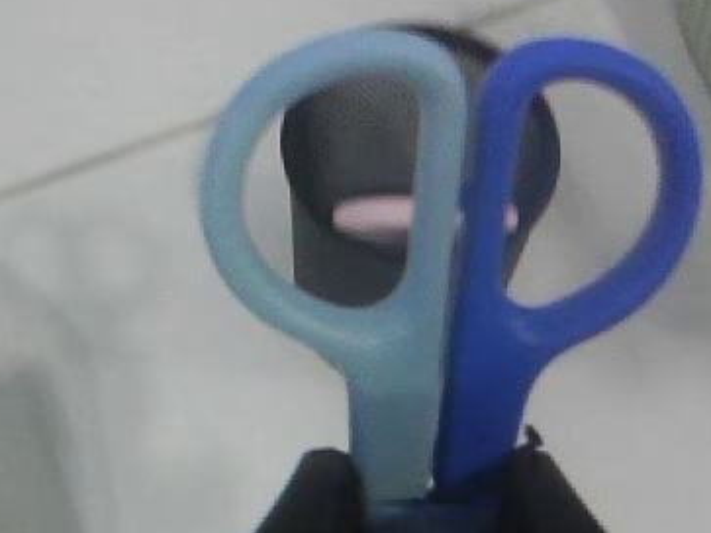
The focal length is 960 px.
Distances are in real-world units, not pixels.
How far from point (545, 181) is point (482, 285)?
0.589 ft

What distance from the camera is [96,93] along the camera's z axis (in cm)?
40.2

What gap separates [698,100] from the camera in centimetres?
41.4

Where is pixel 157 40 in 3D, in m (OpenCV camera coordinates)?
(-0.083, -0.096, 0.414)

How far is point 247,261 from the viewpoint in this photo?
104 millimetres

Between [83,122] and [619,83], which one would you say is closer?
[619,83]

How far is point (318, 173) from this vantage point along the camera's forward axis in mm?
279

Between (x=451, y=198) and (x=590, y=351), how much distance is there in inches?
11.00

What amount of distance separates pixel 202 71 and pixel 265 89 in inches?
12.68

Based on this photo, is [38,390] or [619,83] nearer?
[619,83]

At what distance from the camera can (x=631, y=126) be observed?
0.409 metres

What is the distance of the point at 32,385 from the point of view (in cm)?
35.2

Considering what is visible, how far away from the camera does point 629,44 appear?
426mm

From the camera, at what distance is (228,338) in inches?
14.25

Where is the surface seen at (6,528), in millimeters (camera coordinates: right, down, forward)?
(-116, 87, 331)

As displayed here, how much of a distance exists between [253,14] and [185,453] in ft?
0.632

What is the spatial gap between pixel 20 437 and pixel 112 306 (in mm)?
56

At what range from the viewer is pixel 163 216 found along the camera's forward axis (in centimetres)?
38.1

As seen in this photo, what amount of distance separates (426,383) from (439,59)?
0.117 feet

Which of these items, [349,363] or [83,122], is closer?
[349,363]

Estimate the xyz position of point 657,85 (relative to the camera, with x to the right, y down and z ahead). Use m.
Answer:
(0.032, -0.019, 0.100)

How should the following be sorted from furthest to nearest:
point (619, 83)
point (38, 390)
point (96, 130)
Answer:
point (96, 130) > point (38, 390) > point (619, 83)

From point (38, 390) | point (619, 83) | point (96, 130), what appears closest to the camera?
point (619, 83)
